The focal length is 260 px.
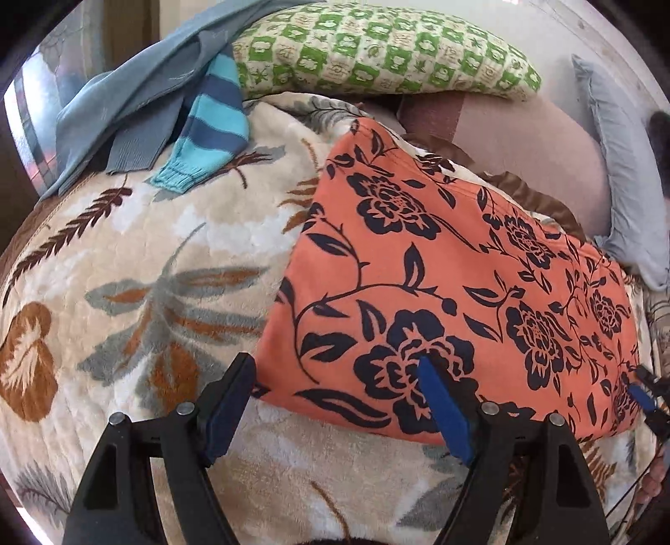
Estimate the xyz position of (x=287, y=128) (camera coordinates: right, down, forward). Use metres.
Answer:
(-0.051, -0.175, 0.239)

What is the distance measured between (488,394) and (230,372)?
0.475 feet

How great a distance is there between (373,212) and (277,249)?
7.6 centimetres

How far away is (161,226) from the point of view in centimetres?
18.6

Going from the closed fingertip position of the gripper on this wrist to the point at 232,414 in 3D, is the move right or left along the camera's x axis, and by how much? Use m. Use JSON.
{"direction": "left", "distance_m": 0.036}

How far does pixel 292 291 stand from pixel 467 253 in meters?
0.13

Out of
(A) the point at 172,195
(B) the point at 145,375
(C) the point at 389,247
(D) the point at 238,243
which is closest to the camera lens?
(B) the point at 145,375

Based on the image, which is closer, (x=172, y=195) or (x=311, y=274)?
(x=311, y=274)

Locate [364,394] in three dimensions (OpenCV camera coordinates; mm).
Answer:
(16, 55, 126)

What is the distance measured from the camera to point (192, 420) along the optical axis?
0.07 m

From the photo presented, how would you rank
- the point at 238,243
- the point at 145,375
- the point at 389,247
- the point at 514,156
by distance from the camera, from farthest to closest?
the point at 514,156, the point at 238,243, the point at 389,247, the point at 145,375

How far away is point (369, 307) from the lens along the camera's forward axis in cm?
14.5

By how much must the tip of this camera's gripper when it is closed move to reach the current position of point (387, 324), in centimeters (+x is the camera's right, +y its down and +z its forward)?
(3.0, -1.5, 1.1)

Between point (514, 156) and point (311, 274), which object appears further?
point (514, 156)

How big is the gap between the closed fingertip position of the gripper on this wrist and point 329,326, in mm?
16

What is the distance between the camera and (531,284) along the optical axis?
185 millimetres

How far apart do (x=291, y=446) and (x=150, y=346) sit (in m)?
0.10

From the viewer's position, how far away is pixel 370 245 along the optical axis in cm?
16.5

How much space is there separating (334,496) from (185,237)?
209 mm

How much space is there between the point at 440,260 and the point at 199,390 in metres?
0.17

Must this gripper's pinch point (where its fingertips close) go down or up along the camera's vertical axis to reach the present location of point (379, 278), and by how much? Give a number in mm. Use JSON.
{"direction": "up", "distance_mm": 40}

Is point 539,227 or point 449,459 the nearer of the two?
point 449,459

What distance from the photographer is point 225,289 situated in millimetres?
165

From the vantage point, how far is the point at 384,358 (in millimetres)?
134

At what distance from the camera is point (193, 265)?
16.9cm

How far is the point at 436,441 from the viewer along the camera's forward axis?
0.12 m

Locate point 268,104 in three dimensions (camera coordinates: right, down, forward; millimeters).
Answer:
(-87, -245, 270)
